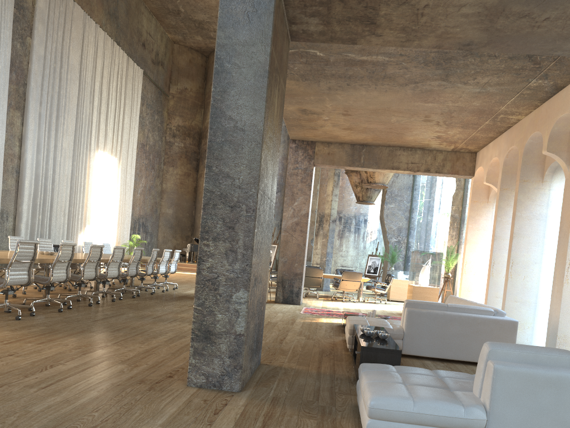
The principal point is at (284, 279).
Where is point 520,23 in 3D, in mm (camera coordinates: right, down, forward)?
(1987, -2164, 4132)

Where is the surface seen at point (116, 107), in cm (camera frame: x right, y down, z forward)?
(-668, -681, 1935)

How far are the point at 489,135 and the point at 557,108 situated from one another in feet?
8.38

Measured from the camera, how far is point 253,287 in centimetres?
409

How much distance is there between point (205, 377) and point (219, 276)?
820 mm

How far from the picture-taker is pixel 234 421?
3.25m

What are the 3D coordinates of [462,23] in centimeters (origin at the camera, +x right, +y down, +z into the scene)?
(153, -221, 422)

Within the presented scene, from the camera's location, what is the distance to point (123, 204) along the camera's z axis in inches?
820

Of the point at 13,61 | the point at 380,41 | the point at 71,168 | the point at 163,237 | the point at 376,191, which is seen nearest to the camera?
the point at 380,41

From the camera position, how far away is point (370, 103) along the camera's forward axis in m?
8.38

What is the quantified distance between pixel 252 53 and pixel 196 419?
2.77 metres

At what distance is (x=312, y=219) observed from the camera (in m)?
18.4

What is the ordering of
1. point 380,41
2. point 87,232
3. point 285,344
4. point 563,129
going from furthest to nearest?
point 87,232
point 563,129
point 285,344
point 380,41

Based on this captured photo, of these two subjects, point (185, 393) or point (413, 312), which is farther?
point (413, 312)

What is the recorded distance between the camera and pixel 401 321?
6.30m

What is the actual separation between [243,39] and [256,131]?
2.35 ft

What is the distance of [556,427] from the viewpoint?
2.79m

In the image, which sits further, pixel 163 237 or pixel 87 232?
pixel 163 237

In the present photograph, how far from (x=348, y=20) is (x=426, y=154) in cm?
734

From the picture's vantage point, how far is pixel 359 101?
27.2ft

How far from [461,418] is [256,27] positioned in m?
3.18

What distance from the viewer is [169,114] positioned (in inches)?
1008

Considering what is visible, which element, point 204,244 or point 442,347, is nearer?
point 204,244
